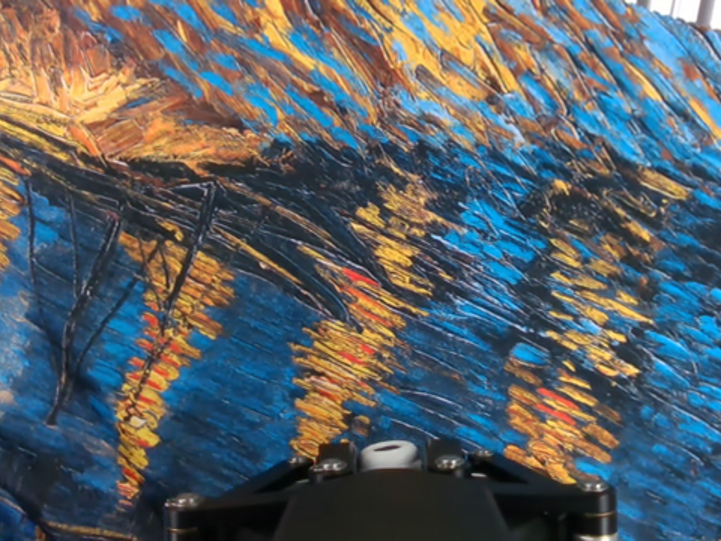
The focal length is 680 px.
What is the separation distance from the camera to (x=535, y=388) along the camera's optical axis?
17.39 inches

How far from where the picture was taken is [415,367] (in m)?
0.449

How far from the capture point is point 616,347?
440 millimetres

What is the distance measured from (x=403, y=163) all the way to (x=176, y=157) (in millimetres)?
152

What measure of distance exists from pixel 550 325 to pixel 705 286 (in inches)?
4.14

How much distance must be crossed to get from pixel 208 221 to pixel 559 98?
250 mm

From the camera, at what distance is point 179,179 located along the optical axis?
0.464m

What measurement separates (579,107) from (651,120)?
4.9 centimetres

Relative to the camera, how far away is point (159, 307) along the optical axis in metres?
0.459

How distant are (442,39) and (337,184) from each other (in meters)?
0.120

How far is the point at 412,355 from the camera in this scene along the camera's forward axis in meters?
0.449

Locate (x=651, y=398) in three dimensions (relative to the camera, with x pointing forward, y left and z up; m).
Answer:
(0.437, -0.191, -0.084)

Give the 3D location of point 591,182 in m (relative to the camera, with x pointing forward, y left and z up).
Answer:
(0.448, -0.154, 0.059)

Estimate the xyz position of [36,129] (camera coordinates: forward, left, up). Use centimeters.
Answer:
(47.2, 21.8, 9.5)

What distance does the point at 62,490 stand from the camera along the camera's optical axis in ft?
1.479

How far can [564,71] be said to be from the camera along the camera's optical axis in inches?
17.77

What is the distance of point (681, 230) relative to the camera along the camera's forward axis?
44.2 centimetres

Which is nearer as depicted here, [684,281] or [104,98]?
[684,281]

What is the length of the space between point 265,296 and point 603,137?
0.250 metres
